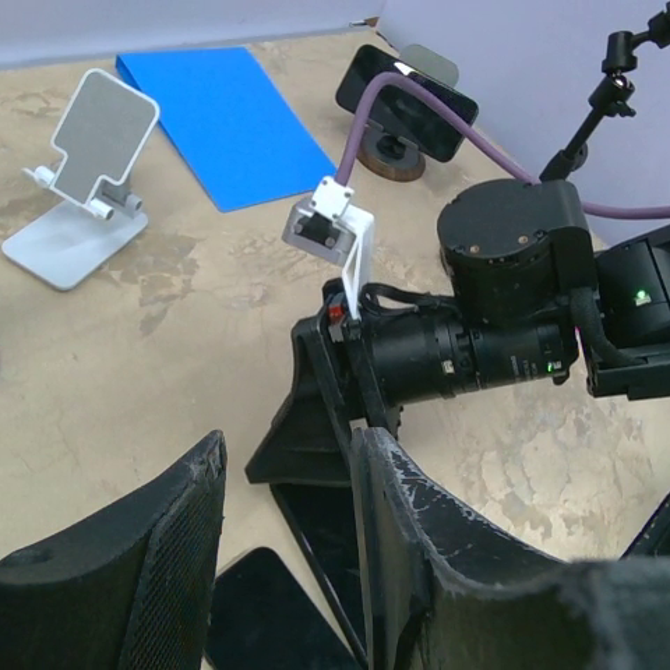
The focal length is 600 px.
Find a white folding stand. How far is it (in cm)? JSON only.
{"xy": [70, 240], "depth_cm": 48.4}
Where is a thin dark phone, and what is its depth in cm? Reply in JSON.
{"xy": [408, 119], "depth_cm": 63.8}
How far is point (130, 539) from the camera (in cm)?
8.1
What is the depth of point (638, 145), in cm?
74.0
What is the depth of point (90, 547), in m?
0.08
